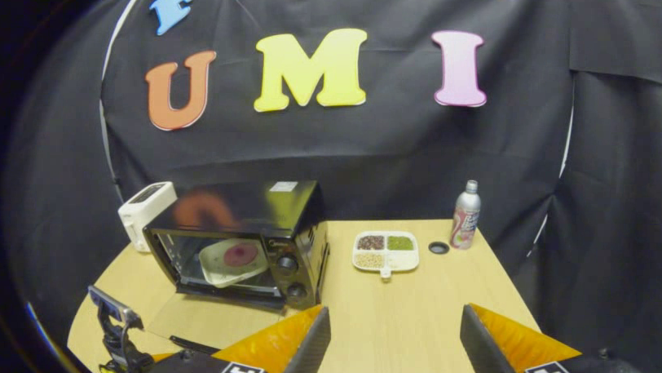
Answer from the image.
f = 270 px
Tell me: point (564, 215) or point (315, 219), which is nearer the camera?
point (315, 219)
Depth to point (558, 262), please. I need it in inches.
23.4 inches
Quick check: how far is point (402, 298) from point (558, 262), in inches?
25.4 inches
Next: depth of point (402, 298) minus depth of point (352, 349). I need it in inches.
4.0 inches
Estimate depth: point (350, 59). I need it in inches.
27.4 inches
